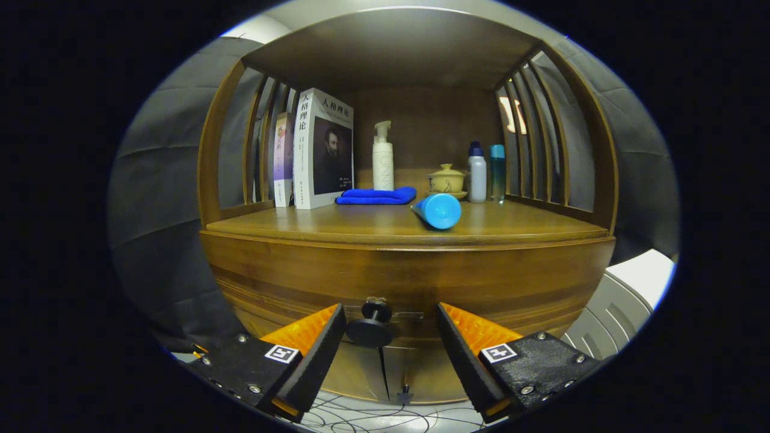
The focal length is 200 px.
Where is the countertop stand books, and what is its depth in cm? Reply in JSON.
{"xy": [322, 150], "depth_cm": 32.9}
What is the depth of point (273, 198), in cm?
36.5
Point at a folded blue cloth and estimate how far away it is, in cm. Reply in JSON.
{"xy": [377, 195], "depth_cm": 35.6}
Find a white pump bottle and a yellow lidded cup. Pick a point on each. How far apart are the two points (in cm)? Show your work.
White pump bottle: at (383, 157), depth ≈ 38.3 cm
Yellow lidded cup: at (447, 179), depth ≈ 35.5 cm
Gap in the image plane ≈ 13.5 cm
Depth gap = 38.3 - 35.5 = 2.8 cm
Distance = √(gap in the image plane² + depth gap²) = √(13.5² + 2.8²) = 13.8 cm
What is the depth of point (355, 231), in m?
0.169
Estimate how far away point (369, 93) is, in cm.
44.2
